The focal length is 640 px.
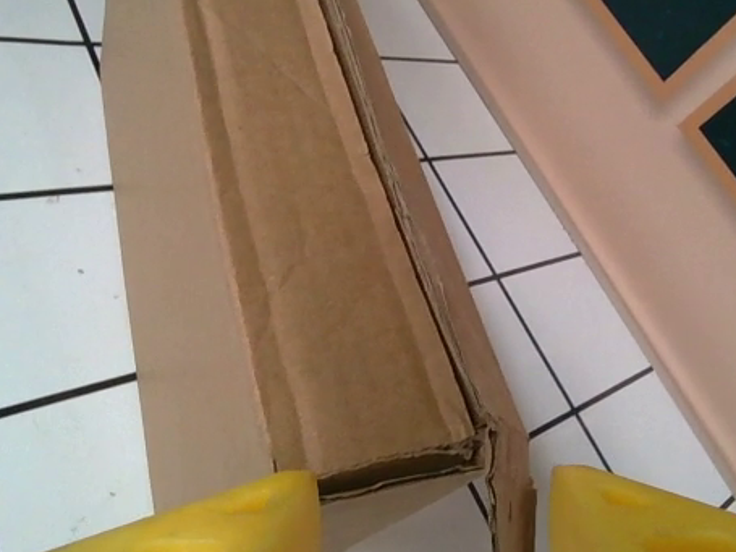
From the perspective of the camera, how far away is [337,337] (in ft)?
0.492

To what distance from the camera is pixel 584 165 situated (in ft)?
1.664

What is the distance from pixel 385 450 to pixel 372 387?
15 mm

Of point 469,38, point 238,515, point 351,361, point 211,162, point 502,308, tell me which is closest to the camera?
point 238,515

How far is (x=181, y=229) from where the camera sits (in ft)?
0.656

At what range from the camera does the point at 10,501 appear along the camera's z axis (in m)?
0.242

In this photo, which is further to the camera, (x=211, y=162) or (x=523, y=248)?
(x=523, y=248)

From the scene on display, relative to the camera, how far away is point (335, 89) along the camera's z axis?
7.56 inches

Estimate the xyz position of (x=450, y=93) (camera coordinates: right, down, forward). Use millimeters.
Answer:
(68, -149, 515)

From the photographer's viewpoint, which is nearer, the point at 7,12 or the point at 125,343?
the point at 125,343

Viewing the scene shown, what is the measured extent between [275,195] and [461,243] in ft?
0.891

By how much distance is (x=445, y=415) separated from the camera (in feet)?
0.469

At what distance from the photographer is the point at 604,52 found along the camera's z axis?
480 millimetres

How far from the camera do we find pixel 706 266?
0.444m

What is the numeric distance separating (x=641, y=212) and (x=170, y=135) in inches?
15.00

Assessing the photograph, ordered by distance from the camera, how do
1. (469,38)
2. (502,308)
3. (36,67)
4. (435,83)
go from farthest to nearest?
1. (469,38)
2. (435,83)
3. (502,308)
4. (36,67)

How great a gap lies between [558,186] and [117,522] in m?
0.403

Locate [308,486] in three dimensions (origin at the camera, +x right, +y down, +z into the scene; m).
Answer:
(-0.008, 0.028, 0.087)

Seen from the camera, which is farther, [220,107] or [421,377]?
[220,107]

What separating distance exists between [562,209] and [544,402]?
18.3 cm

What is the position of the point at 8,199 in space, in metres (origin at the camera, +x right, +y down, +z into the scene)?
(-0.162, -0.035, 0.301)

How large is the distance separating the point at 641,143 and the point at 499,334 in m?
0.199

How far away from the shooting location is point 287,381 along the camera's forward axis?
0.142 metres
